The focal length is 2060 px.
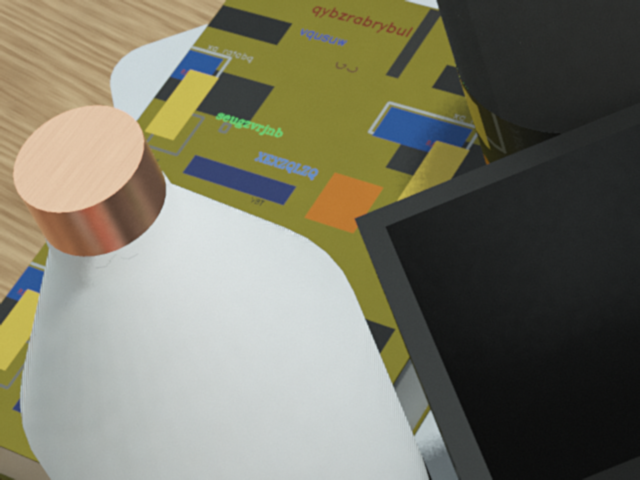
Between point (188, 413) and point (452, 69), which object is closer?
point (188, 413)

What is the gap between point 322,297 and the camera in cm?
49.3

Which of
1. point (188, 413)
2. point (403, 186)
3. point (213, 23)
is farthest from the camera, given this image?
point (213, 23)

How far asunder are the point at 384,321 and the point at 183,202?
0.948ft

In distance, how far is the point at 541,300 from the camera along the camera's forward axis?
2.117 feet

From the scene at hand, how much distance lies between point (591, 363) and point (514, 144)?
3.31 inches

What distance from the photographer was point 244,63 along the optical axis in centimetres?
84.9

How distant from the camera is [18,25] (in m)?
0.955

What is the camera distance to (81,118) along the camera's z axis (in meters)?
0.455

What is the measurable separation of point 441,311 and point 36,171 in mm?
214

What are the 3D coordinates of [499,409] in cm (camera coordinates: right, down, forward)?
(5.9, 5.6, 68.1)

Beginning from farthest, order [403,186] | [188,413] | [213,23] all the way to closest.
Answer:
[213,23] > [403,186] > [188,413]

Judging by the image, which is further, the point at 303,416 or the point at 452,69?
the point at 452,69

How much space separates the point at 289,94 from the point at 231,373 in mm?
373

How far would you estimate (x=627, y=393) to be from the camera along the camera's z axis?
2.280ft

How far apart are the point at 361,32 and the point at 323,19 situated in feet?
0.065

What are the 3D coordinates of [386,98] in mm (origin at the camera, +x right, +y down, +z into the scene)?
(26, -56, 817)

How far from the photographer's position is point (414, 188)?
78.4 centimetres

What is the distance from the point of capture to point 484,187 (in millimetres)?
599

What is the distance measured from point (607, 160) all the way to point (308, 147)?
0.224 m

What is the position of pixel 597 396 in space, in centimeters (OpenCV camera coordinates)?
(9.3, 5.3, 69.1)

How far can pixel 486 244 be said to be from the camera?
2.028 ft

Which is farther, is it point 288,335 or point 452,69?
point 452,69
